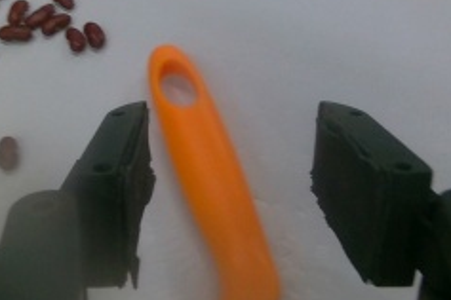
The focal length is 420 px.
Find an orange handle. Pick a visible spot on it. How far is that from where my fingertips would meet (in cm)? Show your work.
Where the fingertips would meet: pixel (228, 131), depth ≈ 11.2 cm
Orange handle: pixel (196, 141), depth ≈ 16.7 cm
Forward = object depth - fingertip depth = 16.7 - 11.2 = 5.5 cm
Right of the fingertips ≈ -0.8 cm
Down from the fingertips ≈ 0.7 cm
Distance = √(forward² + right² + down²) = √(5.5² + (-0.8)² + 0.7²) = 5.6 cm
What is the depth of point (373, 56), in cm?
20.0
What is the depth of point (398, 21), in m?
0.21
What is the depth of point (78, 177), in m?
0.07
